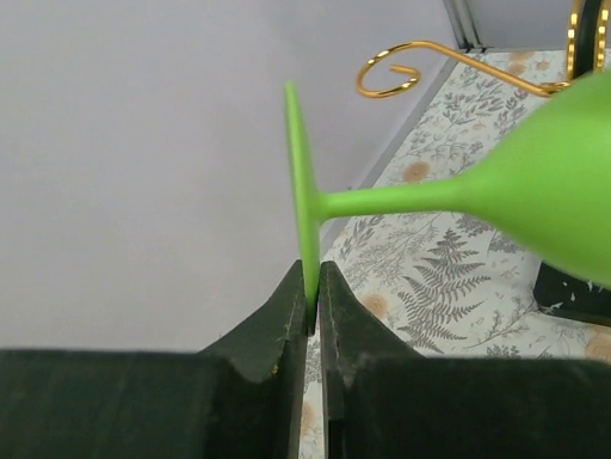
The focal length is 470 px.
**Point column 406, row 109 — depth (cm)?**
74.7 cm

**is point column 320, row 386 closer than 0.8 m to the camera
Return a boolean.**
true

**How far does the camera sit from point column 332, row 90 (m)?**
0.630 m

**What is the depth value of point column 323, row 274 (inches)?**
5.1 in

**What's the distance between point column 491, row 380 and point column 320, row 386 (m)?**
0.515 m

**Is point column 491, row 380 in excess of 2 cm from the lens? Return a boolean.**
true

